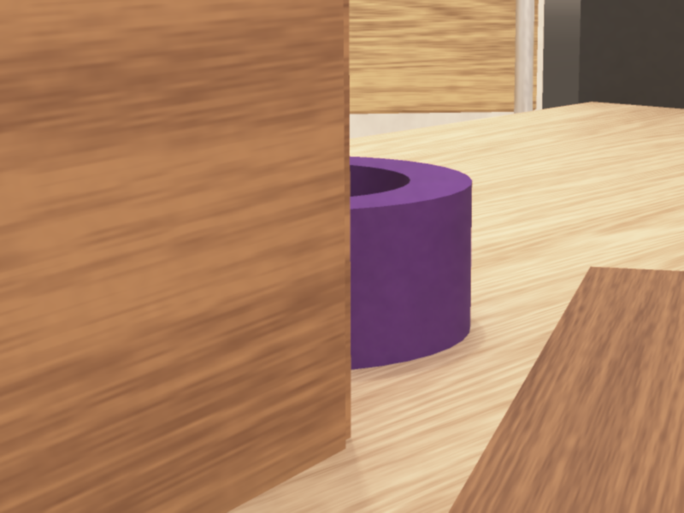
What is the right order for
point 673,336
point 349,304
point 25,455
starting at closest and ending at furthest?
point 25,455
point 349,304
point 673,336

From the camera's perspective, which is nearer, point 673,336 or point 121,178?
point 121,178

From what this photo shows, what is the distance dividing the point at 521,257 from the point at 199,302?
1.010 ft

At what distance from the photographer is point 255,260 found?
1.179 feet

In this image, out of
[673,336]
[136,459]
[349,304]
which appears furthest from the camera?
[673,336]

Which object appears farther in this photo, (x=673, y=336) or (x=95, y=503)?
(x=673, y=336)

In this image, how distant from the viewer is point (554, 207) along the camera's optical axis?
0.746 metres

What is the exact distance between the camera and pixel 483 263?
622 mm

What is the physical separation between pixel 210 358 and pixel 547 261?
299 millimetres

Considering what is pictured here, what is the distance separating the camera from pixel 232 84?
0.345 metres

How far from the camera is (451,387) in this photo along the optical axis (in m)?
0.456

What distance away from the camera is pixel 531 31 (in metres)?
2.396

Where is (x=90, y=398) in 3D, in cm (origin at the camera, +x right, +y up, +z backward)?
(-4.9, -2.8, -31.4)

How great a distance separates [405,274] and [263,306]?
11.9cm

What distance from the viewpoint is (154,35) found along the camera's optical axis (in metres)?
0.320

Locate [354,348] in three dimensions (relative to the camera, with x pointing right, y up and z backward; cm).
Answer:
(0.4, -2.7, -47.3)

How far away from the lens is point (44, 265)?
299 millimetres

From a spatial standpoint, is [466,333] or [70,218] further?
[466,333]

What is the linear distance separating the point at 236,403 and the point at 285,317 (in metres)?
0.026

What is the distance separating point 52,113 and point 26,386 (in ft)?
0.166

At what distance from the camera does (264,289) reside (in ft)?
1.193

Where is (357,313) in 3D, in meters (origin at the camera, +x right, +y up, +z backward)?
(0.005, -0.017, -0.472)

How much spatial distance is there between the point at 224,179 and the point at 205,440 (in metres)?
0.057
